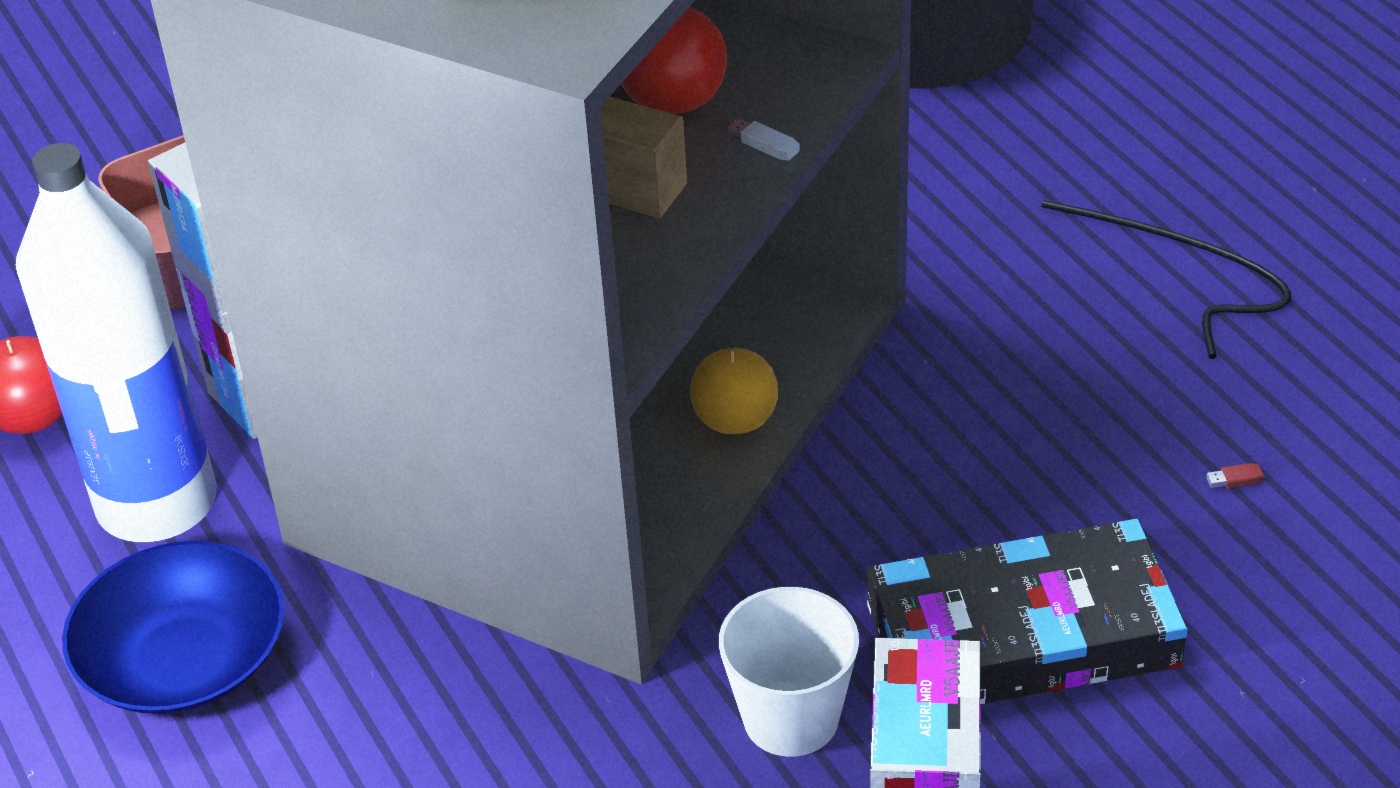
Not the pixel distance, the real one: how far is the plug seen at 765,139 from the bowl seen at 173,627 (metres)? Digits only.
0.52
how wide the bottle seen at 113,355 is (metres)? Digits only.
0.09
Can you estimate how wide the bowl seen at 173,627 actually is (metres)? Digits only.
0.15
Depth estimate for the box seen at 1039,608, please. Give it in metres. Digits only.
1.59
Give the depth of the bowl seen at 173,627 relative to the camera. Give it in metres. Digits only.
1.66
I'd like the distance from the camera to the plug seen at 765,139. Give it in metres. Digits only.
1.60
